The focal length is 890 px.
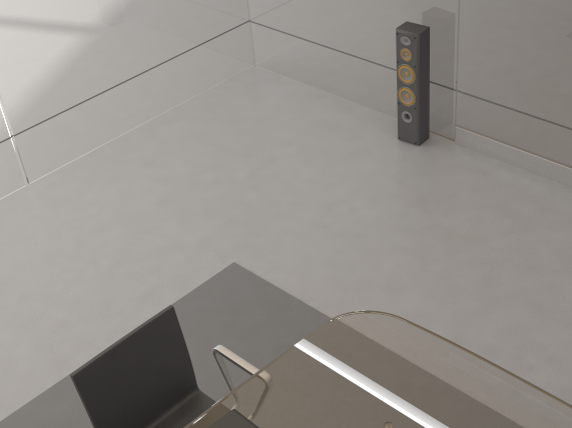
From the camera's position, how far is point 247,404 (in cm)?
274

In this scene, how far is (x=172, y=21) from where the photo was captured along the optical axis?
5595 mm

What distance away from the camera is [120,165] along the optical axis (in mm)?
5340

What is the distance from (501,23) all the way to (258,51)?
2038mm

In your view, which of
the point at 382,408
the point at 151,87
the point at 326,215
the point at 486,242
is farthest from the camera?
the point at 151,87

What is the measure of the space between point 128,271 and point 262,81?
2.05 metres

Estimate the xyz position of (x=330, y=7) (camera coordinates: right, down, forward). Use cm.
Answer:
(27, -125, 542)

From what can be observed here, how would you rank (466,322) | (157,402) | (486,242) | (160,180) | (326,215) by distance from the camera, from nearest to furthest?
(157,402) < (466,322) < (486,242) < (326,215) < (160,180)

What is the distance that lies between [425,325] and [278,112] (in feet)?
7.09

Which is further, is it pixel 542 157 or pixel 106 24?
pixel 106 24

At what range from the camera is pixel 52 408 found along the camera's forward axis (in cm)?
378

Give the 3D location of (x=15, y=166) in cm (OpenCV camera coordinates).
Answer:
(-156, -27, 515)

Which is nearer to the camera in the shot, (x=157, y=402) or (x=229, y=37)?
(x=157, y=402)

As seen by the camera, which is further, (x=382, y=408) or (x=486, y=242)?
(x=486, y=242)

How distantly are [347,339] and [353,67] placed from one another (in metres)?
2.93

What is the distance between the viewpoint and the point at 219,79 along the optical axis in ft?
19.9

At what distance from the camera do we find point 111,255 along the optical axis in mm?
4626

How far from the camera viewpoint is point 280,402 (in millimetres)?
2733

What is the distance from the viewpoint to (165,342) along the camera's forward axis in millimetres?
3039

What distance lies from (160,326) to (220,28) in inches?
130

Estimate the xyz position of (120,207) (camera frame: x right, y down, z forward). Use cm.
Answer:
(-92, -4, 498)

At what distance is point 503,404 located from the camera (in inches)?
104

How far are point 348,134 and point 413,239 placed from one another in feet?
3.65
